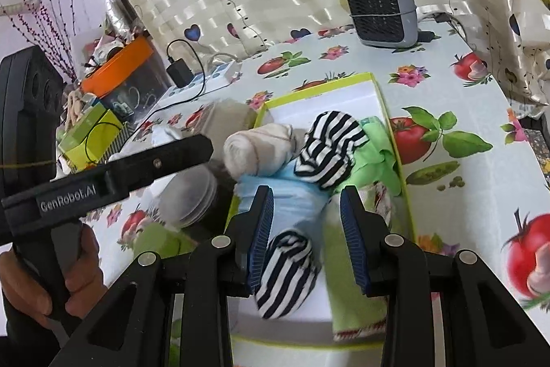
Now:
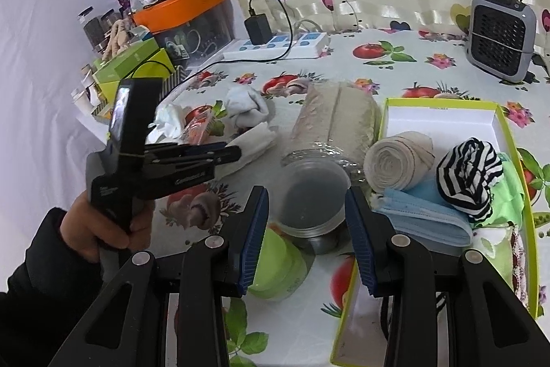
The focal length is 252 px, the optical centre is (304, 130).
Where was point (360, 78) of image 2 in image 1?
[257, 92]
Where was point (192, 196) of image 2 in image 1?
[136, 223]
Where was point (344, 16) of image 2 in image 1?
[251, 40]
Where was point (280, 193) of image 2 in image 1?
[168, 197]
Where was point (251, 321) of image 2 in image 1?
[174, 310]
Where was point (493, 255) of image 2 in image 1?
hidden
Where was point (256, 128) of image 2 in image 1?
hidden
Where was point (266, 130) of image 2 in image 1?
hidden
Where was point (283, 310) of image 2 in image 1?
hidden
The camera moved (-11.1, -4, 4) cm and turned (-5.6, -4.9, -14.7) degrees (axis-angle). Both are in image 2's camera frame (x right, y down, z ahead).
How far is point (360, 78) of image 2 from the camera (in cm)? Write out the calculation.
Match in image 1: (257, 92)
Lens distortion: small
Corrected for the turn = (257, 92) rotated by (5.6, 4.9, 14.7) degrees = (292, 59)
Shift in x = 292 - 360 = -68 px
Pixels from centre = 292 - 304 = -12 px
Depth = (focal length * move right - pixels from centre * move ahead) / shift = (252 * (-11.1) - (-12) * 4) / (-68) = (-2797.2 - (-48)) / (-68) = -2749.2 / (-68) = 40.4 cm
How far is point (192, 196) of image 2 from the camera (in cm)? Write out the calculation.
Match in image 1: (136, 223)
Lens distortion: too large to triangulate
Estimated depth: about 29.7 cm
